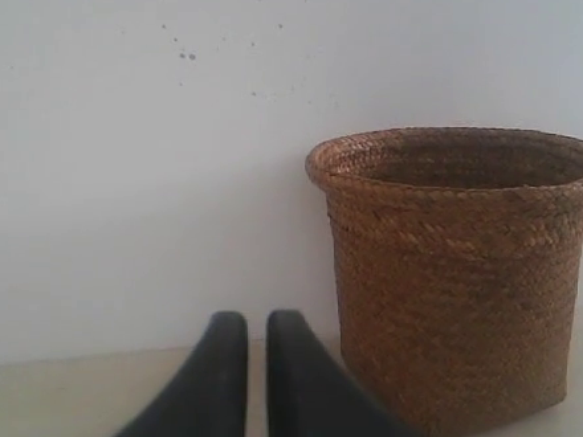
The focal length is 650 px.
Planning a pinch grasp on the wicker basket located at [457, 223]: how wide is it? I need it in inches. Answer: 8.2 inches
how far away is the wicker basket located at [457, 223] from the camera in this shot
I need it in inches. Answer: 18.9 inches
